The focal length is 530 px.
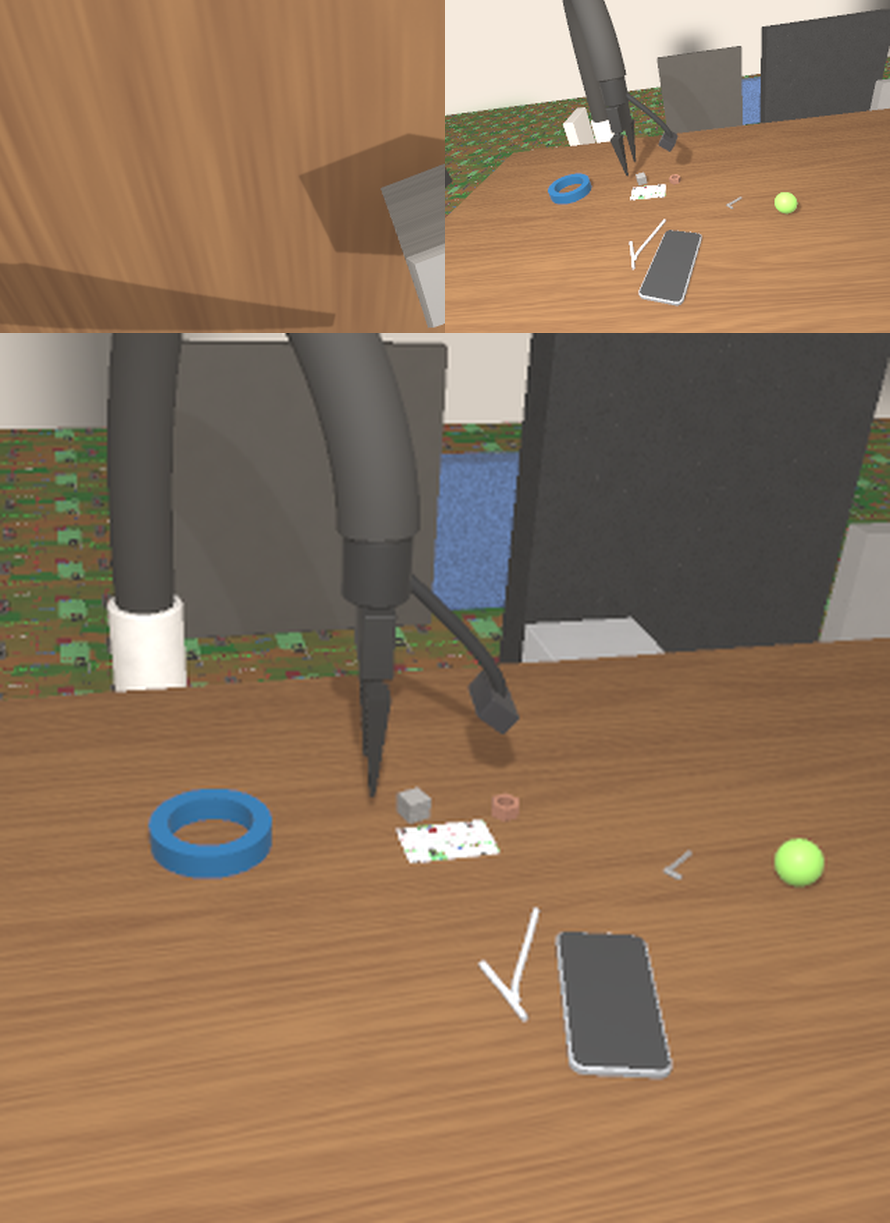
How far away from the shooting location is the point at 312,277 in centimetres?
12.2

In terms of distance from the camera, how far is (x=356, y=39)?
8.9 cm

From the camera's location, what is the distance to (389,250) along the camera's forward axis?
0.117 meters

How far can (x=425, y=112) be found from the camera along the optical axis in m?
0.096

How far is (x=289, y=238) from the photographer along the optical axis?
11.5 cm

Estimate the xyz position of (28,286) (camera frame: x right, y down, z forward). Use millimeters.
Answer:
(-50, 30, 126)

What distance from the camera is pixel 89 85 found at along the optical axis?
0.310 ft

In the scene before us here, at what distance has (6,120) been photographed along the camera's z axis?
0.099 metres

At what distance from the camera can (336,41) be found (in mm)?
89

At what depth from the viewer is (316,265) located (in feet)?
0.392
